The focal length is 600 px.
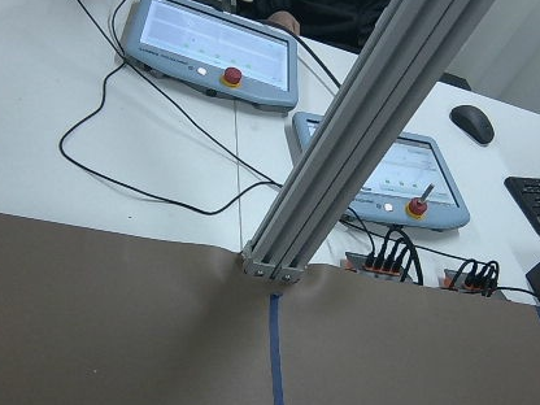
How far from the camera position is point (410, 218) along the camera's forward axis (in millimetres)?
953

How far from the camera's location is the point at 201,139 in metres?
0.946

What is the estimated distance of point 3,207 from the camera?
2.415 ft

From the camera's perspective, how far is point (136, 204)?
0.814 m

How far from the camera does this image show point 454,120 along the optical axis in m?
1.279

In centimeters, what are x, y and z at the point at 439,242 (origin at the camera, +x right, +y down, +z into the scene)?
(28.3, 6.6, 98.9)

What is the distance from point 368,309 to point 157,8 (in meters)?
0.687

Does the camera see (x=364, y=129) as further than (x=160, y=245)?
No

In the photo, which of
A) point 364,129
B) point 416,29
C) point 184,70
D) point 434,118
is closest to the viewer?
point 416,29

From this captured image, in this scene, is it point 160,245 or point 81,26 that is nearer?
point 160,245

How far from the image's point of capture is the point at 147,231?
79.0 cm

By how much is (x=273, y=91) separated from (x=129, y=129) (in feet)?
0.889

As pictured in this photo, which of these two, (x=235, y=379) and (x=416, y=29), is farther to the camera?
(x=235, y=379)

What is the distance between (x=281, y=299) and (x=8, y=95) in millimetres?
494

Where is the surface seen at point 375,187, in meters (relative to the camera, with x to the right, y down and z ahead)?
(0.174, -0.025, 0.979)

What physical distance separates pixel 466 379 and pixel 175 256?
357 mm

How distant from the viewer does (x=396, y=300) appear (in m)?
0.718

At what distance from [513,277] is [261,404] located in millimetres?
607

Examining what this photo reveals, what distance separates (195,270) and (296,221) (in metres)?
0.123

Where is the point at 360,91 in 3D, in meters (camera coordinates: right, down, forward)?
(0.073, -0.090, 0.486)

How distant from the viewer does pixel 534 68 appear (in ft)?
8.240

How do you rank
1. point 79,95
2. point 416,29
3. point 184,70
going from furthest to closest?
point 184,70 > point 79,95 > point 416,29

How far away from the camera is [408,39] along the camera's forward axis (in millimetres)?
452
